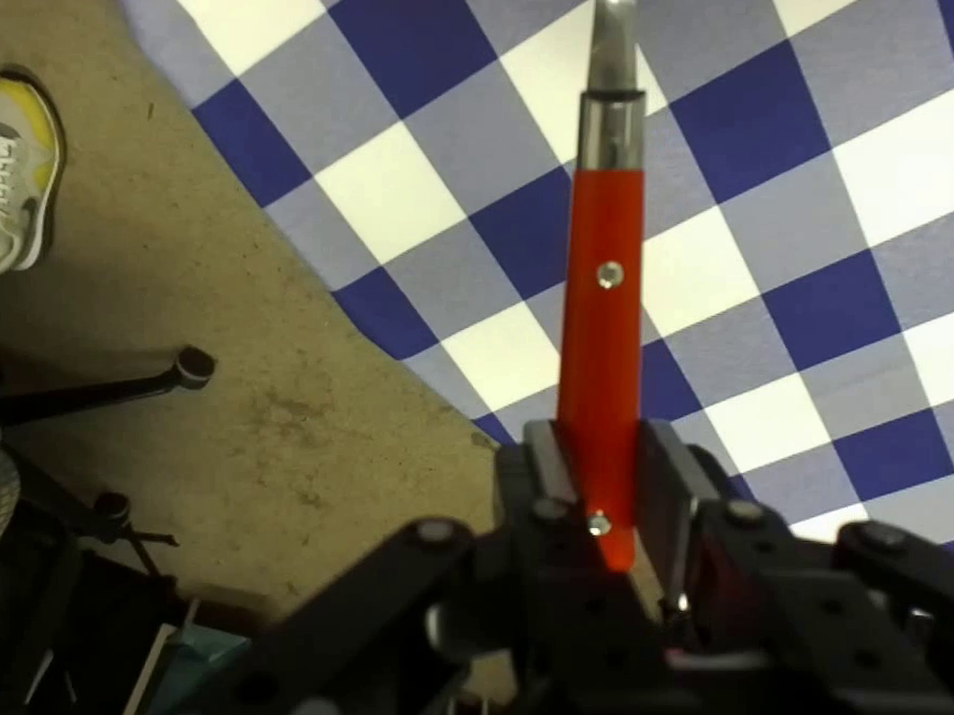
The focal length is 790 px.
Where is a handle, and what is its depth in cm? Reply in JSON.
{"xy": [604, 300], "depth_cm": 15.5}
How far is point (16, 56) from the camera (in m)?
1.032
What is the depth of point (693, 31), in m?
0.255
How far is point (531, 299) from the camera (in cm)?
32.4
